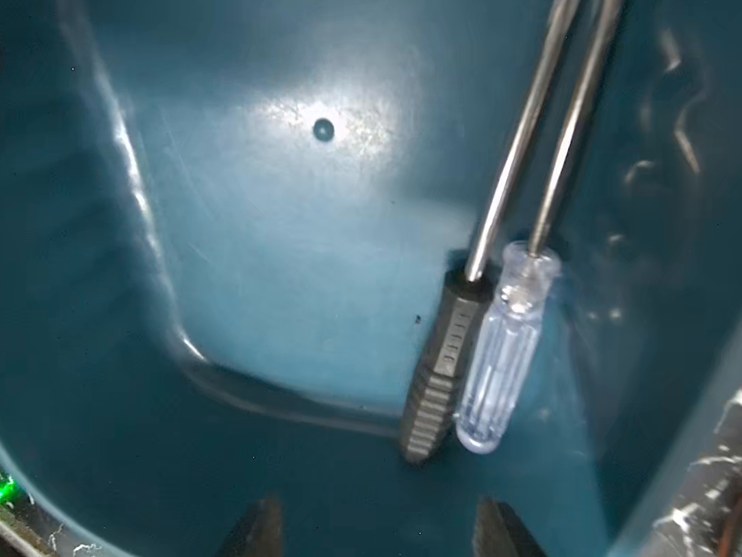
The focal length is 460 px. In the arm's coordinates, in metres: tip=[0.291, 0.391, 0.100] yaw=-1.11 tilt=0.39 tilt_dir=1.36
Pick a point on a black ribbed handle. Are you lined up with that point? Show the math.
Black ribbed handle: pixel (441, 360)
Going straight down, the gripper lands at: (441, 387)
Gap right in the image ≈ 0.000 m
Gap up in the image ≈ 0.009 m
Image right, in the arm's axes = (cos(yaw), sin(yaw)) = (cos(-1.11), sin(-1.11)) = (0.445, -0.896)
Image up, in the arm's axes = (-sin(yaw), cos(yaw)) = (0.896, 0.445)
Move = gap right × image right + gap up × image up = 0.000 × (0.445, -0.896) + 0.009 × (0.896, 0.445) = (0.008, 0.004) m
Goal = tip + move = (0.291, 0.391) + (0.008, 0.004) = (0.299, 0.395) m
Length of the move = √(0.008² + 0.004²) = 0.009 m
Lined up (within 0.02 m)? 0.009 < 0.02, so yes
